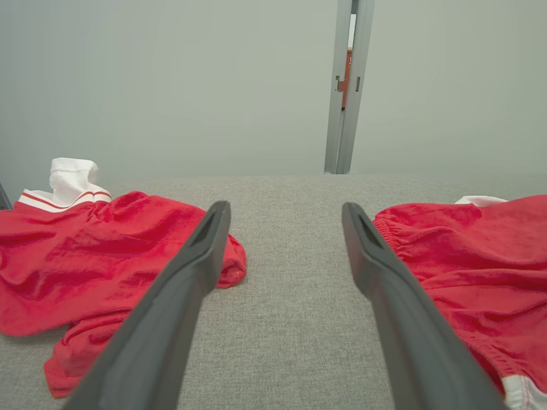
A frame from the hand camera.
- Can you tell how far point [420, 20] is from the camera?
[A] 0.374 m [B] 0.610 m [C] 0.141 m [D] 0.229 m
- B
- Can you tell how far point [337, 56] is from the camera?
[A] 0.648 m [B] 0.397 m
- A
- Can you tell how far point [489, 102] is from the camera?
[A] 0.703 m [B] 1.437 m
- A
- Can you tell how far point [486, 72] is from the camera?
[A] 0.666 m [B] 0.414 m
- A
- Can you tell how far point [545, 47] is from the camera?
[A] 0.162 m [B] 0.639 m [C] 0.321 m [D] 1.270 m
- B
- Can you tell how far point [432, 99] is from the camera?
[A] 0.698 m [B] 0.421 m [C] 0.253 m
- A
